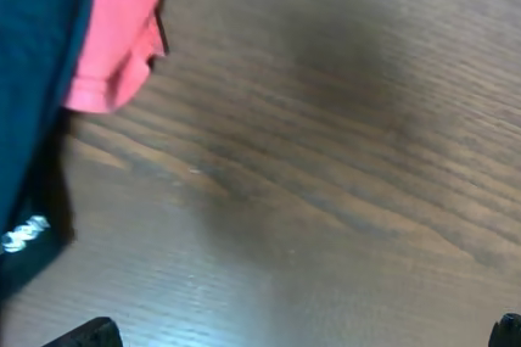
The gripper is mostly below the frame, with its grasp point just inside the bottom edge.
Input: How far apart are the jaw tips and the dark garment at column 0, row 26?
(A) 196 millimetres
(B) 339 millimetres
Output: A
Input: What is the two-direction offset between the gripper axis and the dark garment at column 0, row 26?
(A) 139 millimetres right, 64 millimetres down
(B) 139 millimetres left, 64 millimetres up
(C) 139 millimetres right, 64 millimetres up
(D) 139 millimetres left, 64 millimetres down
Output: B
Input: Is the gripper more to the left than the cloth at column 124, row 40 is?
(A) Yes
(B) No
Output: B
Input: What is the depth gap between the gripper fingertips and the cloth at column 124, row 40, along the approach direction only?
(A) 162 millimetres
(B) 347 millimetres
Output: A
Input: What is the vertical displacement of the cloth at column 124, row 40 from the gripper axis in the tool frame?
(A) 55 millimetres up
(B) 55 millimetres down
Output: A
